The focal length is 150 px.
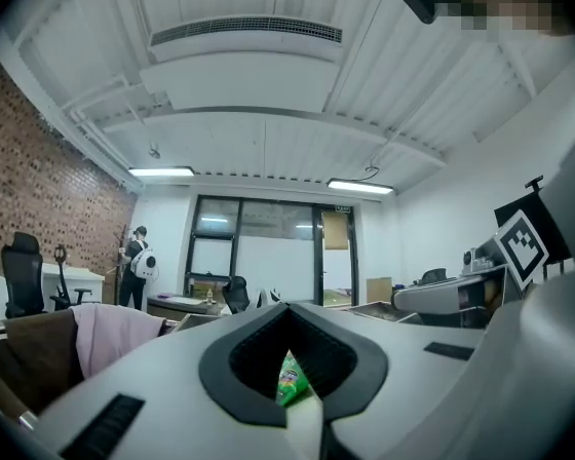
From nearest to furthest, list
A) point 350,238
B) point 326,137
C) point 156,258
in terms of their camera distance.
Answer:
point 326,137, point 156,258, point 350,238

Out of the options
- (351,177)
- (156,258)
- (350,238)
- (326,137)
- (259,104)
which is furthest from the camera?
(350,238)

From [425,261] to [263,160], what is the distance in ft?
12.159

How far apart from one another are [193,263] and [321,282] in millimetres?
2649

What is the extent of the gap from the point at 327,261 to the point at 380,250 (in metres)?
1.312

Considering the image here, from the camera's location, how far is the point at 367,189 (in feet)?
8.179

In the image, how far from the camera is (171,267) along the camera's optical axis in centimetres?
238.8

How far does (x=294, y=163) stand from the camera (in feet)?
8.581

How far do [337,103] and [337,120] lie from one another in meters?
0.215

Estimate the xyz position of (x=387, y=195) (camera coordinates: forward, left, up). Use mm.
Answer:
(3501, -2563, 869)

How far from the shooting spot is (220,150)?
7.305 feet

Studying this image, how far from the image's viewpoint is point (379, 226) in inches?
135.62

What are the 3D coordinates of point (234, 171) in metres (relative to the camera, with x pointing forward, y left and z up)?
(2.854, 1.046, 1.140)

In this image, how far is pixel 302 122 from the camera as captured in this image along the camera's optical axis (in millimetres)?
1536

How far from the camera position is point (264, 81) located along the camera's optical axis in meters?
0.930

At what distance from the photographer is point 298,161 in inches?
101.00

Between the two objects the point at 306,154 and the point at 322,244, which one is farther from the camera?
the point at 322,244

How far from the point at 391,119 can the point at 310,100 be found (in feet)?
4.435

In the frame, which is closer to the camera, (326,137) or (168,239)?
(326,137)

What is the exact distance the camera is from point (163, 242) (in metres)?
2.461

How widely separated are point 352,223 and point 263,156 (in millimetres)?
2615

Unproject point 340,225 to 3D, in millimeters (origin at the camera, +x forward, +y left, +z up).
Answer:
(3603, -1268, 108)
